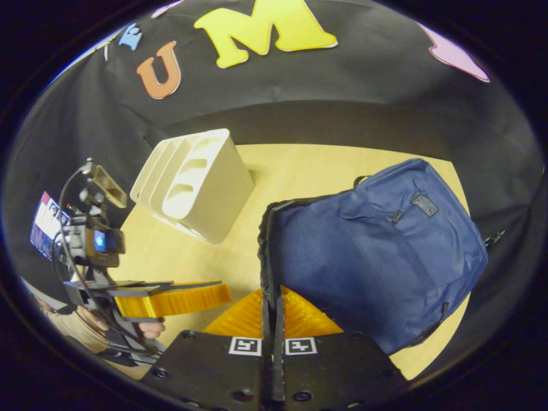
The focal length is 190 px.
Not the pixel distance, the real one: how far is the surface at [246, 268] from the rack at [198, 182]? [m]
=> 0.221 meters
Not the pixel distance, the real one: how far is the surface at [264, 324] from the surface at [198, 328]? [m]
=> 0.365 meters
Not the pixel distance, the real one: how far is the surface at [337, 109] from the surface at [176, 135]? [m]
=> 0.656 meters
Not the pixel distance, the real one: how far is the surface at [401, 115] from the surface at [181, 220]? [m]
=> 0.569 meters
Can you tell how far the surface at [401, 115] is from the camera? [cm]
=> 33.5 centimeters
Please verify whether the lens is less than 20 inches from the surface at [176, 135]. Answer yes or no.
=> No
